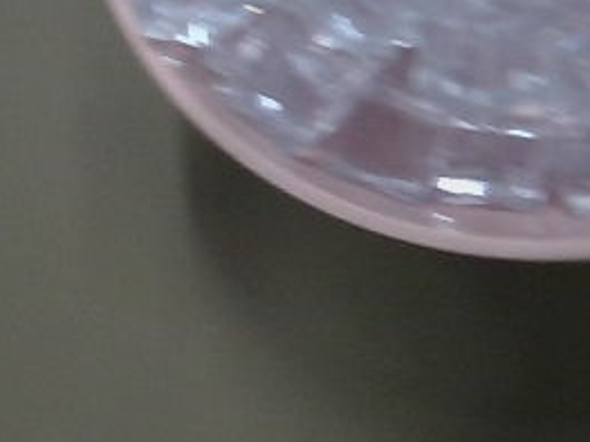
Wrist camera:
i need the depth for point (111,418)
[cm]

32 centimetres

Estimate how far from the lens point (207,431) is. [cm]

31 centimetres

Please compare point (268,431) and point (429,221) and say which is nearer to the camera.

point (429,221)

